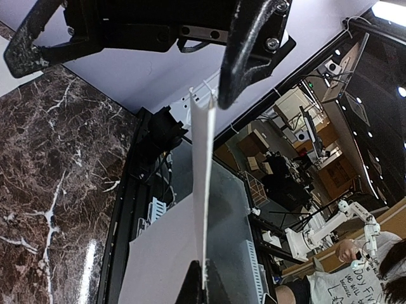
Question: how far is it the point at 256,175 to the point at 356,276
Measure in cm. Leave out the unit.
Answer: 271.1

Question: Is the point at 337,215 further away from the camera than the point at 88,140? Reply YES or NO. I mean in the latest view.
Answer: YES

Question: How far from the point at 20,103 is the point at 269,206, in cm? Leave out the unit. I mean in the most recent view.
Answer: 331.9

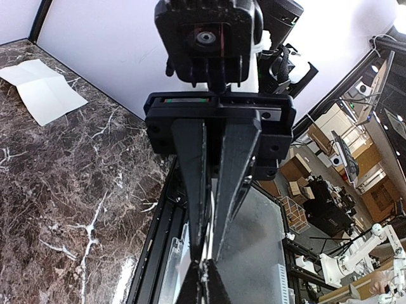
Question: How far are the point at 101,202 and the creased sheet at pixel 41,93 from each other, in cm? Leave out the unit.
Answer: 32.9

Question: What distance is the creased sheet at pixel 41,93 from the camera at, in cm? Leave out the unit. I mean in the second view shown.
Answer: 44.3

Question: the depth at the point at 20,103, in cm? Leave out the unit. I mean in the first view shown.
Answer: 34.9

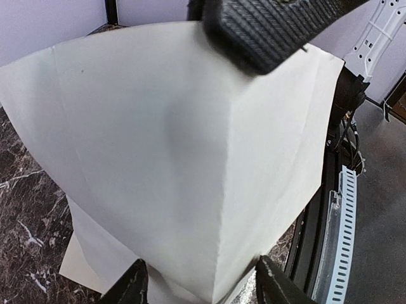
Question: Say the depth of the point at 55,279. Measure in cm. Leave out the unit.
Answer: 22.8

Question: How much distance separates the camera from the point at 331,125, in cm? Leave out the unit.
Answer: 41.9

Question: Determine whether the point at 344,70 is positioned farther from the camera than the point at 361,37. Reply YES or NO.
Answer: YES

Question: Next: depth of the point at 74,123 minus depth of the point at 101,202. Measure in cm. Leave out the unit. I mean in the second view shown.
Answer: 8.1

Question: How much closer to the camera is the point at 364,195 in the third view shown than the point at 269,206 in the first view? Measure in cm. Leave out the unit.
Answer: 282.2

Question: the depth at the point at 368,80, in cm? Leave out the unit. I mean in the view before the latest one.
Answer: 54.8

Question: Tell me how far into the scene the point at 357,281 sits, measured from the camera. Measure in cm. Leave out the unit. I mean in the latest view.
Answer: 25.2

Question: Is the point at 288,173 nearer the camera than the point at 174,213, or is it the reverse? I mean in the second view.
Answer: point at 174,213

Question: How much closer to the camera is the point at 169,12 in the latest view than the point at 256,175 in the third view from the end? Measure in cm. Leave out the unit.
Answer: 277.8

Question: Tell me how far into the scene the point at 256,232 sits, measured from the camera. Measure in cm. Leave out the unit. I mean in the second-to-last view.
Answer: 67.7

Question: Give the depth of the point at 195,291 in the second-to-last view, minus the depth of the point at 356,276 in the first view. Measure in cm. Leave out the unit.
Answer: -61.8

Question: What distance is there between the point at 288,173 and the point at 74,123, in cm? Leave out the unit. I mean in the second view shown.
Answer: 361.0

